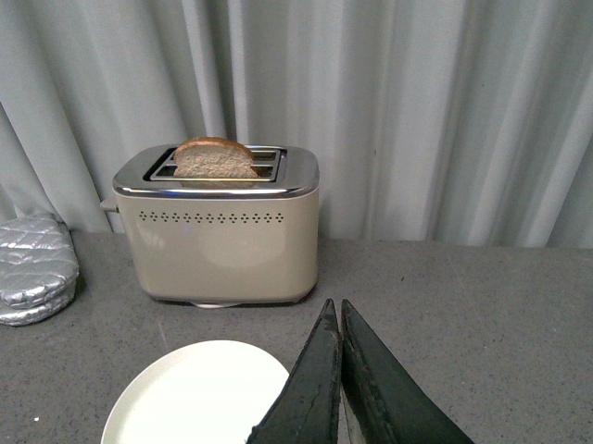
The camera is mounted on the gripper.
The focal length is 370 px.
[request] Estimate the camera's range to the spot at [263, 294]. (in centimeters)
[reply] 48.9 cm
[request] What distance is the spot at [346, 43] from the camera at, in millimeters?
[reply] 510 mm
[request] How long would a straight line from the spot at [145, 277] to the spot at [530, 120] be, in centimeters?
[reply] 61.1 cm
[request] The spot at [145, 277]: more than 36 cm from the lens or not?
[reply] yes
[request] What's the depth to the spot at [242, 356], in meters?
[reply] 0.422 m
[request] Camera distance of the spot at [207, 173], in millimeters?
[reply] 438 mm
